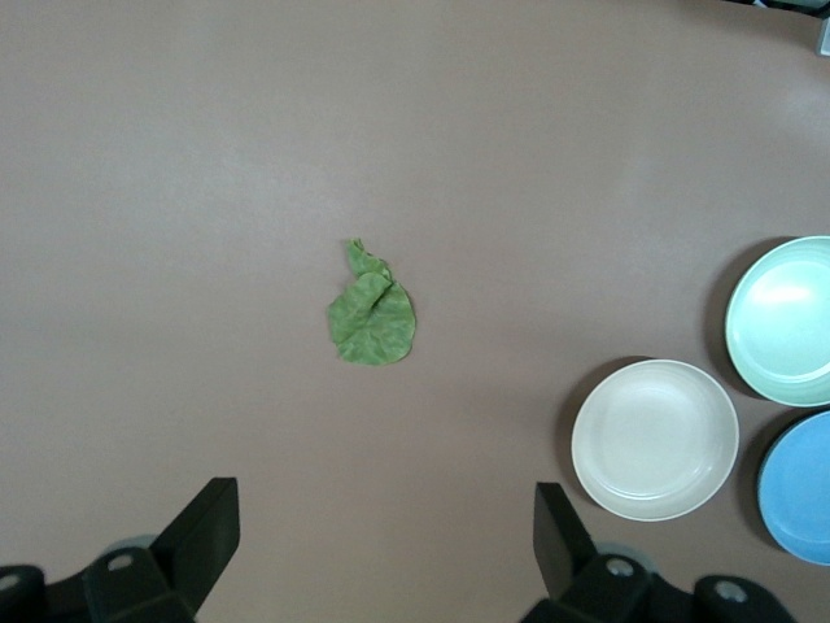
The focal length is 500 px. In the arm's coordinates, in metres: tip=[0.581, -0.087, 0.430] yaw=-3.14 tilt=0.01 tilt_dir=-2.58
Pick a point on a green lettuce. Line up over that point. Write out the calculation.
Green lettuce: pixel (372, 318)
Going straight down, the gripper lands at: (407, 339)
Offset right in the picture ≈ -0.041 m
Offset up in the picture ≈ 0.027 m
Picture right, in the arm's axes = (cos(yaw), sin(yaw)) = (cos(-3.14), sin(-3.14)) = (-1.000, -0.002)
Picture up, in the arm's axes = (-sin(yaw), cos(yaw)) = (0.002, -1.000)
Move = offset right × picture right + offset up × picture up = -0.041 × (-1.000, -0.002) + 0.027 × (0.002, -1.000) = (0.041, -0.027) m
Target = tip + move = (0.581, -0.087) + (0.041, -0.027) = (0.622, -0.114) m
Length of the move = √(0.041² + (-0.027)²) = 0.049 m
Lined up before moving (within 0.02 m)? 0.049 ≥ 0.02, so no
